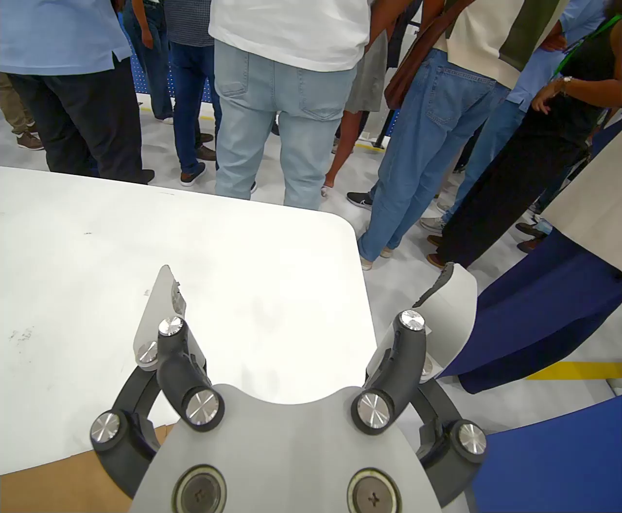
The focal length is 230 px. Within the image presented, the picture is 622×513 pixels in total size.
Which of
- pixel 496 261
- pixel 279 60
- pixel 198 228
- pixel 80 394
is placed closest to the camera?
pixel 80 394

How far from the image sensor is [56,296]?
0.274m

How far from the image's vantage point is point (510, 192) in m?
1.009

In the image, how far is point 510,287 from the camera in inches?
20.55

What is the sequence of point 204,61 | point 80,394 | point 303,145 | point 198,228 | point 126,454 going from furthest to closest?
point 204,61, point 303,145, point 198,228, point 80,394, point 126,454

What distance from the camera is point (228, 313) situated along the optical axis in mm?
294

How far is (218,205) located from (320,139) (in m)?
0.427

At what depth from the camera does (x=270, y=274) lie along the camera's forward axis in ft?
1.136

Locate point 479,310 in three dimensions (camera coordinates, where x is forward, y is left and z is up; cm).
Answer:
(59.6, -49.2, -16.5)

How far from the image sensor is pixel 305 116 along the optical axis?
64.5 cm

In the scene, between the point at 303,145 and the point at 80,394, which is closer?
the point at 80,394

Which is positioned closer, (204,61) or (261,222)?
(261,222)

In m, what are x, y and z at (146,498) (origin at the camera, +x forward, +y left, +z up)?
(0.043, 0.030, -0.050)

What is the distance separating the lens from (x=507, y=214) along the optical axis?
1.080 m

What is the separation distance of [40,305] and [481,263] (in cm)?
202.0

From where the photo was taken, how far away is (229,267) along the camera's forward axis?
0.344 metres

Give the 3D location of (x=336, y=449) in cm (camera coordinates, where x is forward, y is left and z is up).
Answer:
(5.2, -0.9, -4.6)

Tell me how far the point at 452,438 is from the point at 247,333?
247 millimetres

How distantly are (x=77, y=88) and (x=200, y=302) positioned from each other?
829 mm

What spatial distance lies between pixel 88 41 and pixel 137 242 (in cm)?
68.4

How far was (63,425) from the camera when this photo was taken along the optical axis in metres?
0.193

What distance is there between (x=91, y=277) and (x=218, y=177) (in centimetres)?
60.7
